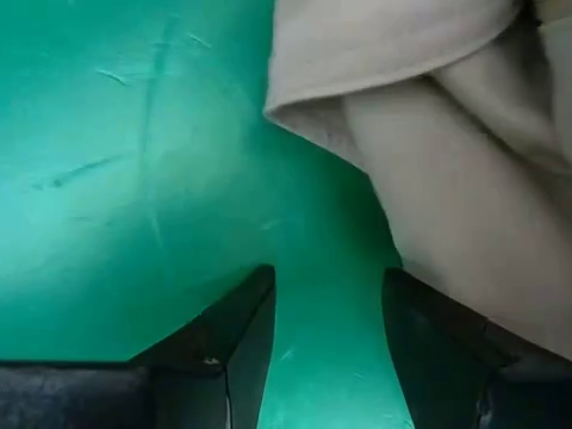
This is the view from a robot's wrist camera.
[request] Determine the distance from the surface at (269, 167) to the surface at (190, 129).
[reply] around 2.4 cm
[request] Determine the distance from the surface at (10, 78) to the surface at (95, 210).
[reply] around 3.8 cm
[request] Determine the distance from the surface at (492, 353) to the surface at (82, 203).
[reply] around 9.4 cm
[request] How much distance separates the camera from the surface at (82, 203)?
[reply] around 9.6 cm
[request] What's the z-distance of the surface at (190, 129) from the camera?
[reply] around 10.5 cm
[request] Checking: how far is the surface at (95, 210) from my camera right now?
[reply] around 9.7 cm
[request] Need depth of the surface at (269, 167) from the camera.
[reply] around 11.1 cm
